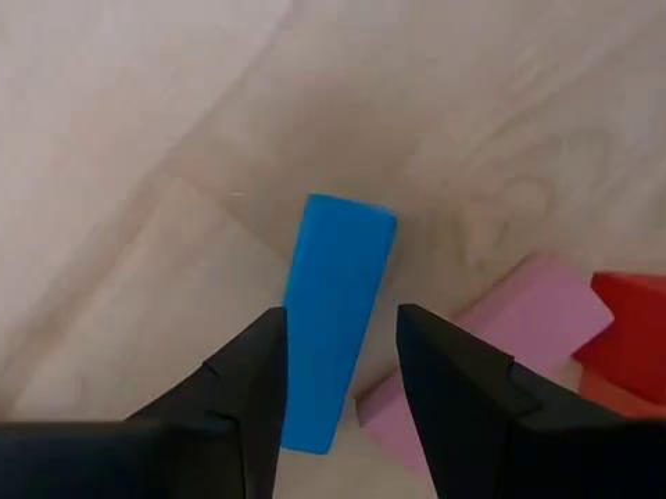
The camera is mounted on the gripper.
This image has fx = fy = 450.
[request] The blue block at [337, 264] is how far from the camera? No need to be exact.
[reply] 12 cm
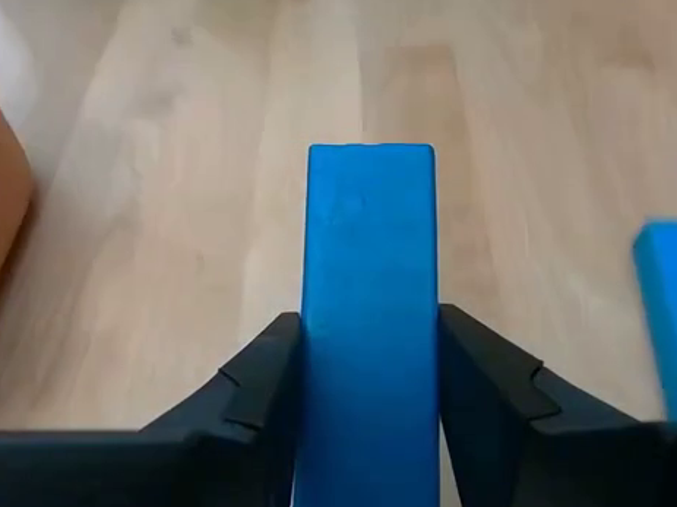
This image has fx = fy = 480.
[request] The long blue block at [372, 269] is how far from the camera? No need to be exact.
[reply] 10 cm
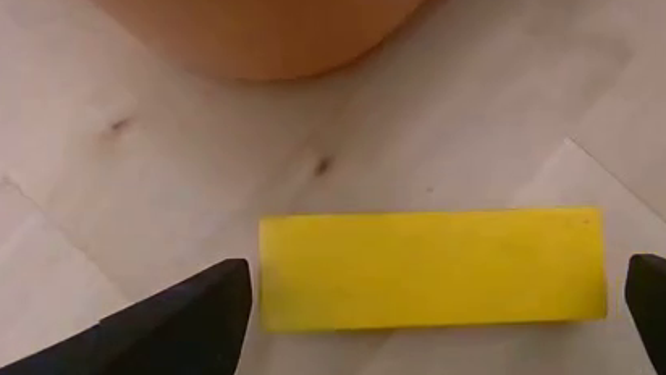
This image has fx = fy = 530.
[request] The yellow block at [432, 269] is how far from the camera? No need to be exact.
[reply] 11 cm
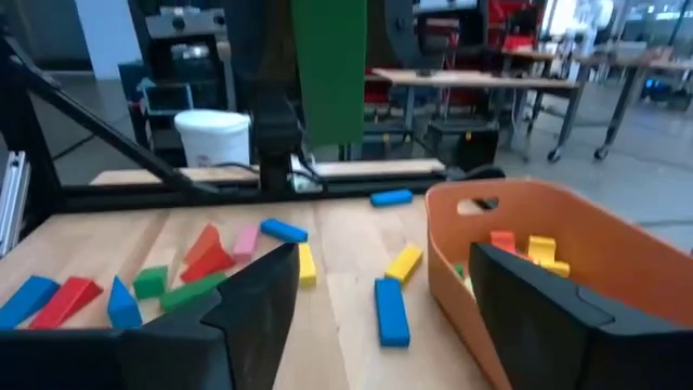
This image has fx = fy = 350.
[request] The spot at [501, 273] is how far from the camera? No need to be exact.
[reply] 9 cm
